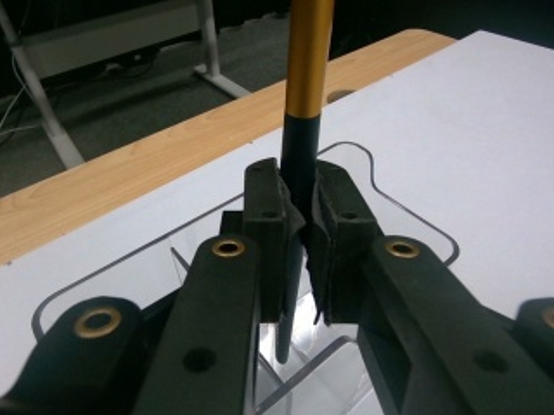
How far is the point at (x=386, y=184) from where the picture was taken?
Options: 0.29 meters | 0.16 meters | 0.54 meters
0.29 meters
What's the distance to the point at (x=288, y=173) from the camera position?
Options: 0.06 meters | 0.10 meters
0.10 meters
Depth to the point at (x=281, y=33), please.
Options: 2.24 meters | 1.14 meters | 0.58 meters
2.24 meters
How far would I have to move to get from the point at (x=288, y=173) to the point at (x=281, y=33) in a straight line?
Options: 2.37 meters | 1.64 meters
2.37 meters
Estimate how far from the lens the point at (x=234, y=64) is.
Options: 3.63 meters | 1.93 meters
1.93 meters
Roughly how far is the point at (x=284, y=64) from the point at (x=80, y=25) in the actual scene?
Options: 2.06 meters | 0.95 meters
0.95 meters
Is the point at (x=42, y=35) farther from the camera than the point at (x=284, y=64), or is it the other way around?
Options: the point at (x=284, y=64) | the point at (x=42, y=35)
the point at (x=284, y=64)
